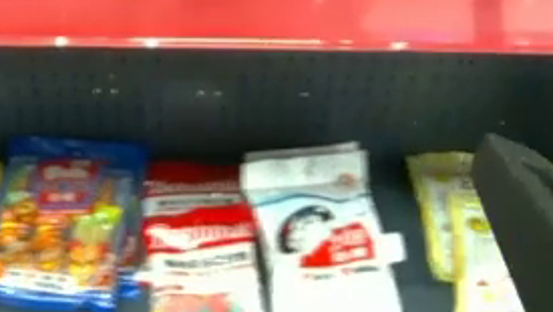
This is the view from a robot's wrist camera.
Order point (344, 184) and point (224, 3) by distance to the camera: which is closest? point (224, 3)
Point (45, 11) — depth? Close to 34.4 centimetres.
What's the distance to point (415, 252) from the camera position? Approximately 75.8 centimetres.
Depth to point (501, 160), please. Approximately 13.0 centimetres.
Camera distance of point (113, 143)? I'd estimate 78.1 centimetres.
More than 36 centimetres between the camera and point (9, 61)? yes
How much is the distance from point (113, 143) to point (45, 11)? The distance is about 44.8 centimetres.
